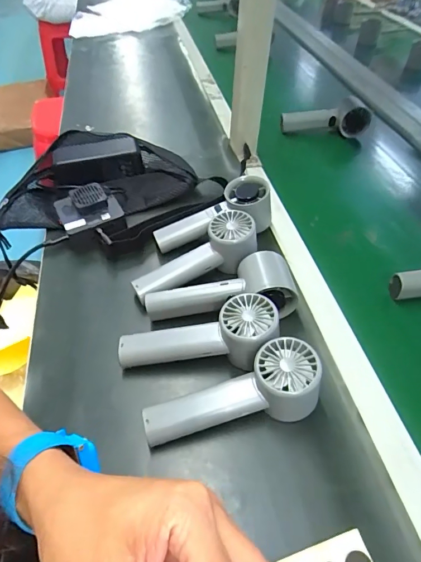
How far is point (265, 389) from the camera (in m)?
0.31
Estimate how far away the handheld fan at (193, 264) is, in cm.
44.7
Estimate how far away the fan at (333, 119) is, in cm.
69.6
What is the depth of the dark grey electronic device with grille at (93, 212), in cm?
50.1
